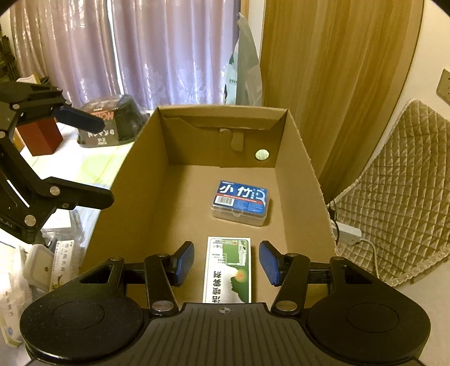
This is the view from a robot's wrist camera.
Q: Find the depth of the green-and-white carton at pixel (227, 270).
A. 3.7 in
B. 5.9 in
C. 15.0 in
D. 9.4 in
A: D. 9.4 in
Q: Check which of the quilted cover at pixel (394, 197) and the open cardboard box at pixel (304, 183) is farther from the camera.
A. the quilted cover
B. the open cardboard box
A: A. the quilted cover
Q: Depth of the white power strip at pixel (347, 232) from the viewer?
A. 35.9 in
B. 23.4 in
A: B. 23.4 in
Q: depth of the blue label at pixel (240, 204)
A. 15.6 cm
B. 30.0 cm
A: B. 30.0 cm
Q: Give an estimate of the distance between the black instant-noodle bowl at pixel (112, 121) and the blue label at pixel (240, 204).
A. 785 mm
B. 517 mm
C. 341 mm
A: C. 341 mm
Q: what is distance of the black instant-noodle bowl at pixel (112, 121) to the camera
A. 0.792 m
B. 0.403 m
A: B. 0.403 m
